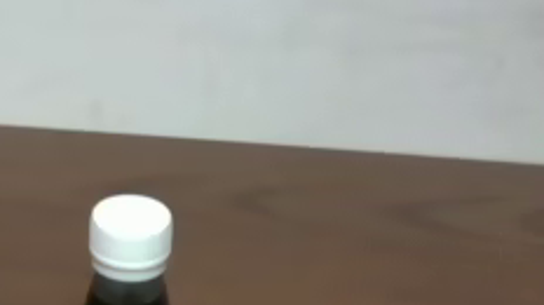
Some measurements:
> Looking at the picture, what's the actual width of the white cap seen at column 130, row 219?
2.8 cm
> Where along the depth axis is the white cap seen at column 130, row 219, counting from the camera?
27.0 cm
